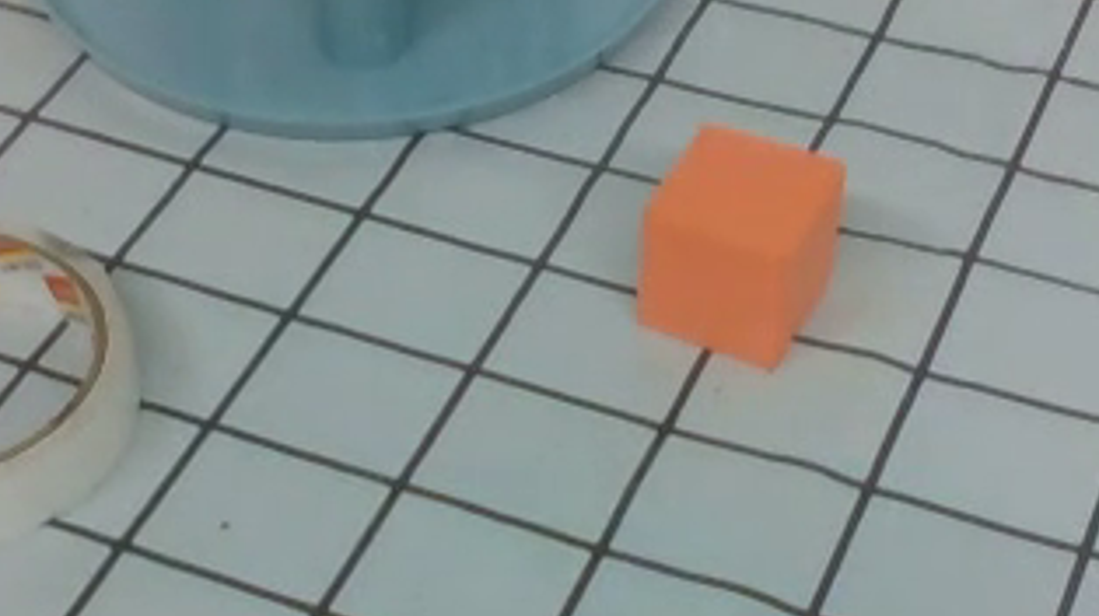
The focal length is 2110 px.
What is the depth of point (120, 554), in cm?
45.9
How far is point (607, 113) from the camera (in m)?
0.55
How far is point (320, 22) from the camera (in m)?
0.56
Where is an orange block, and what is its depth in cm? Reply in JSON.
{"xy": [740, 229], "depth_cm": 47.2}
